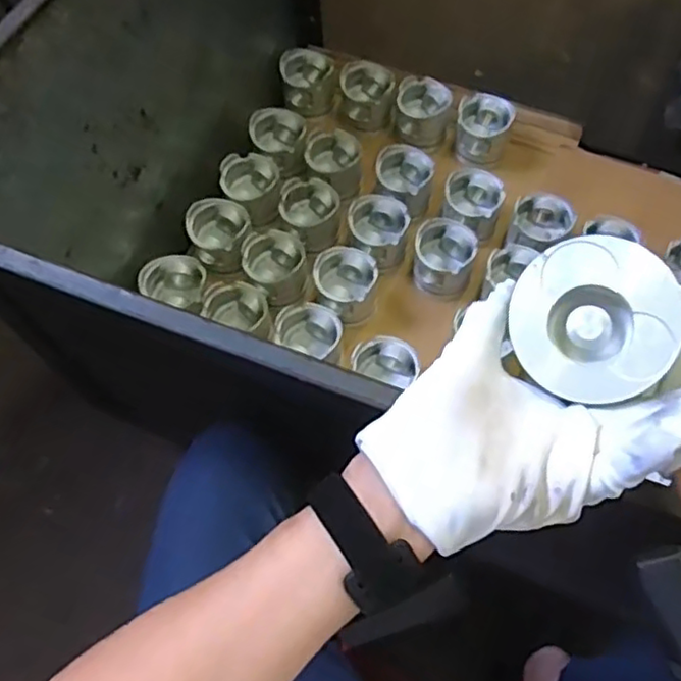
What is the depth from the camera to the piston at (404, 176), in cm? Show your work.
Opposite edges: (412, 145), (412, 218)
Actual span across the view ≈ 11.9 cm
Span in the image = 218 − 145 = 73 px
Focal length ≈ 660 px
Depth = focal length × actual span ÷ span in the image = 660 × 11.9 ÷ 73 = 107.6 cm
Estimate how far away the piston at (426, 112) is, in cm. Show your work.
Opposite edges: (423, 76), (423, 148)
Actual span across the view ≈ 12.4 cm
Span in the image = 148 − 76 = 72 px
Depth = focal length × actual span ÷ span in the image = 660 × 12.4 ÷ 72 = 113.7 cm
